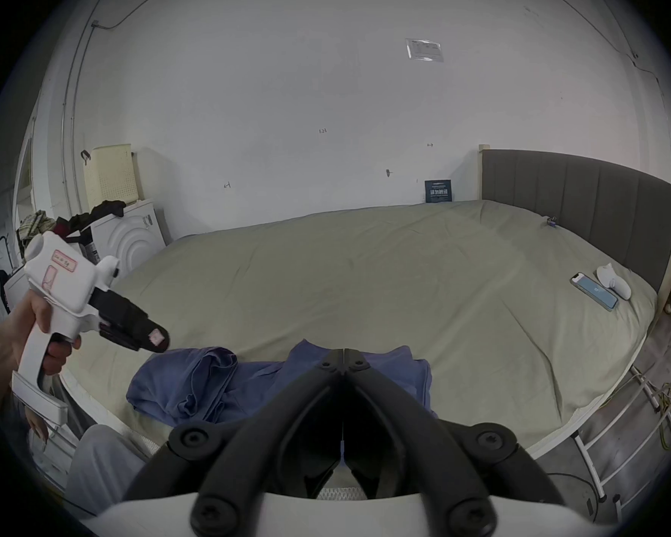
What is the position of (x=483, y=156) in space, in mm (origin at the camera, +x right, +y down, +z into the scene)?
(851, -641, 937)

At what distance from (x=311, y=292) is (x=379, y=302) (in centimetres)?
14.8

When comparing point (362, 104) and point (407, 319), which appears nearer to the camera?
point (407, 319)

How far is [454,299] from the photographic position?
36.5 centimetres

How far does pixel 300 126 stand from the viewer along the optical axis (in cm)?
102.2

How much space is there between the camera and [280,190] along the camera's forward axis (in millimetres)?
1194

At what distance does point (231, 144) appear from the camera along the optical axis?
1.068 meters

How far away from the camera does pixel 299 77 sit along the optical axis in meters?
0.886

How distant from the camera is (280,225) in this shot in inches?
40.70

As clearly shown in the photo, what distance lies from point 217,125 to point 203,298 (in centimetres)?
114.5

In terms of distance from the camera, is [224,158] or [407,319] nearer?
[407,319]

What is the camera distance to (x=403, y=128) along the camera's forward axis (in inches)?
39.44

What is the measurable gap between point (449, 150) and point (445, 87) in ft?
1.343

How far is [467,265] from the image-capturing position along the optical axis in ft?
1.475

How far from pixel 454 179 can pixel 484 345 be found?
1.184 meters

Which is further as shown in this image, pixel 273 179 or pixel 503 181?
pixel 273 179

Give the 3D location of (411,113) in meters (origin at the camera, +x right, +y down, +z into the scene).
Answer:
(0.420, -0.874, 0.955)

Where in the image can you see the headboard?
(572, 193)
